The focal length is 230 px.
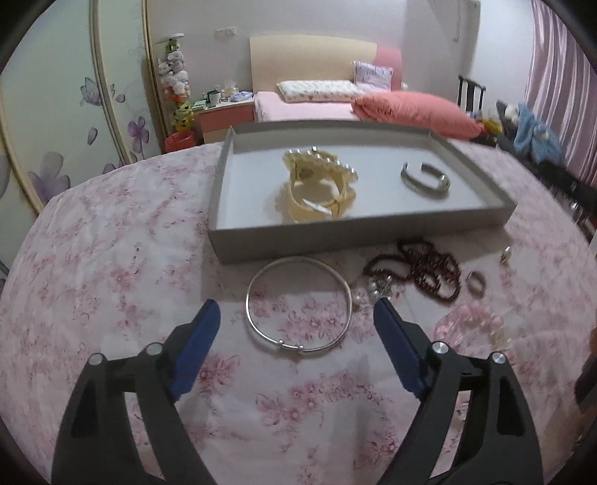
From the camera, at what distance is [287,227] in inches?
5.74

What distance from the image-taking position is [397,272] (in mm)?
162

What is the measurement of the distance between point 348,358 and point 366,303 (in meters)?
0.041

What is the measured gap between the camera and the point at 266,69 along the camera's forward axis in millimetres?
1552

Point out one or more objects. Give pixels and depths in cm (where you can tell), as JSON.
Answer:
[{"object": "dark red bead necklace", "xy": [429, 269]}, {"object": "ring", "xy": [476, 282]}, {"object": "silver cuff bracelet", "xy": [425, 179]}, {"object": "cream pearl hair clip", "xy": [317, 190], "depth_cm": 22.4}, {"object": "grey tray", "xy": [239, 246], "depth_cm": 15.4}, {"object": "thin silver bangle", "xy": [299, 302]}]

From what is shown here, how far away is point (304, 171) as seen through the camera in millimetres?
211

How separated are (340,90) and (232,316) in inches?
72.84

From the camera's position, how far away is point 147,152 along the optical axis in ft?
4.630

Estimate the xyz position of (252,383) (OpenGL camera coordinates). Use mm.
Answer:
(-26, -79, -111)

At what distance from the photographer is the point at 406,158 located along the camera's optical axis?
287 mm

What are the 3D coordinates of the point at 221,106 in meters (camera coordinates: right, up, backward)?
(-0.590, 1.064, -1.483)

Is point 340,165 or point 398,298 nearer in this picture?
point 398,298

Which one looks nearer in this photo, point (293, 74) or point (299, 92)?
point (299, 92)

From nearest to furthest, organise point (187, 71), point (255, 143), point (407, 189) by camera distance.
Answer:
point (407, 189), point (255, 143), point (187, 71)

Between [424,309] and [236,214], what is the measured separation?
6.86 inches

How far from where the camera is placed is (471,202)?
22.8 cm

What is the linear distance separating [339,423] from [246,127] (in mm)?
330

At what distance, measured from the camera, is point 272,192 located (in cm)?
22.6
